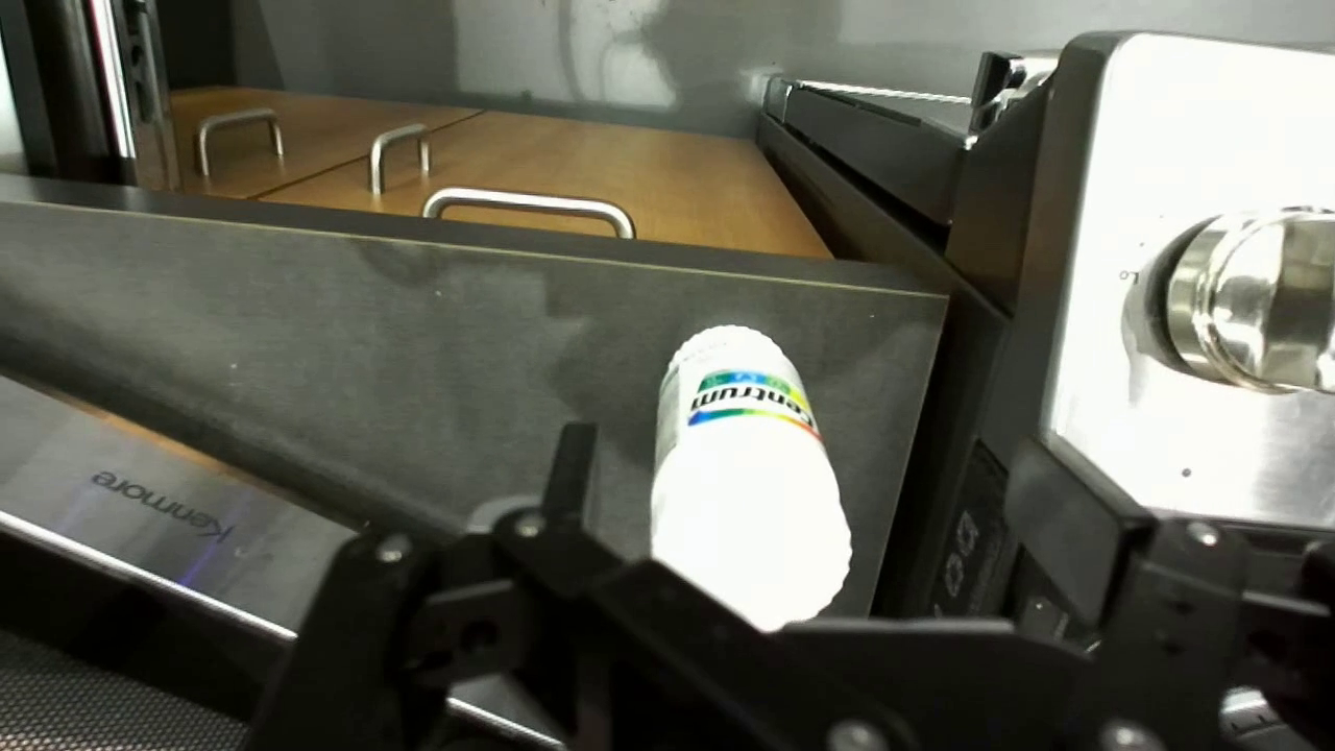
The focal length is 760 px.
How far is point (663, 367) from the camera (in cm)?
29.8
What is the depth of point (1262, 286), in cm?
19.4
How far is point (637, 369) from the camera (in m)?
0.299
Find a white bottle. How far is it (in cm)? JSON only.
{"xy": [748, 512], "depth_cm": 20.1}
